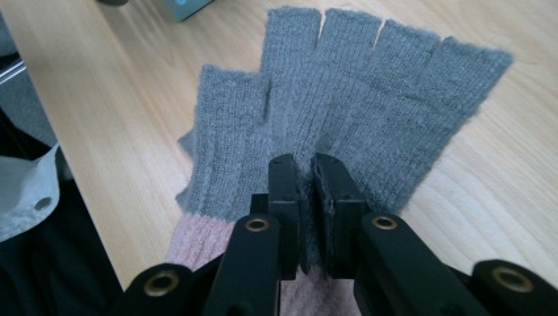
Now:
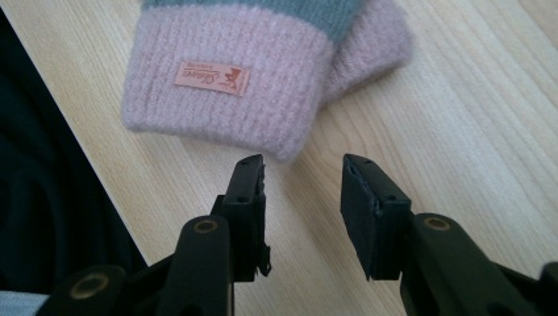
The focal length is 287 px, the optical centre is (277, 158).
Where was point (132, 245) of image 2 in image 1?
out of view
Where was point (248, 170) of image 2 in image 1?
on the gripper
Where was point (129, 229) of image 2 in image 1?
out of view
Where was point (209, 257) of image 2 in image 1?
on the gripper
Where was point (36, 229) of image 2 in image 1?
out of view
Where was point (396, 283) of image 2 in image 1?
out of view
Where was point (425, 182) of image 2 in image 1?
out of view
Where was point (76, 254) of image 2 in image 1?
out of view
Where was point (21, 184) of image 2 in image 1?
out of view
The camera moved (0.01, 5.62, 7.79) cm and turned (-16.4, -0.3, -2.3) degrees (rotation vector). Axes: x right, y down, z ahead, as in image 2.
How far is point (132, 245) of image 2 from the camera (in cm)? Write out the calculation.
Match in image 1: out of view, so can't triangulate
Depth by eye ≈ 18.0 cm
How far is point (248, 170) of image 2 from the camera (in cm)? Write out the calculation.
Match in image 1: it moves with the camera, so can't triangulate
Depth by eye ≈ 9.1 cm
